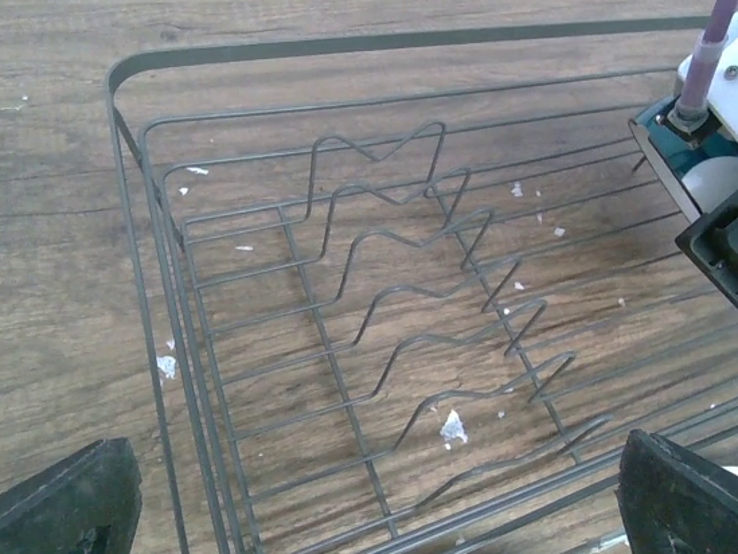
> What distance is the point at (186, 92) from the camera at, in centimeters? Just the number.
40
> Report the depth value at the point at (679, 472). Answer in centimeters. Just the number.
8
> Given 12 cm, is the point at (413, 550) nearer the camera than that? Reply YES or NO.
NO
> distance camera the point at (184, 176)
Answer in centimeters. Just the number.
36
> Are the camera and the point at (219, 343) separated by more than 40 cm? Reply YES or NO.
NO
